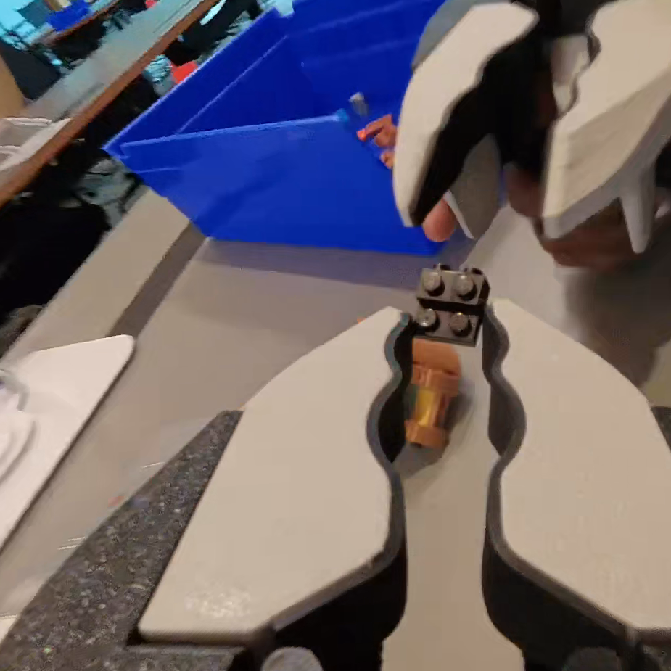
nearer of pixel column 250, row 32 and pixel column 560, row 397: pixel column 560, row 397
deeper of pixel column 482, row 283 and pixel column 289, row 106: pixel column 289, row 106
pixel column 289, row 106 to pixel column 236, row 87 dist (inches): 2
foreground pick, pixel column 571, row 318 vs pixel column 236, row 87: pixel column 571, row 318
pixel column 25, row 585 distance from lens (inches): 14
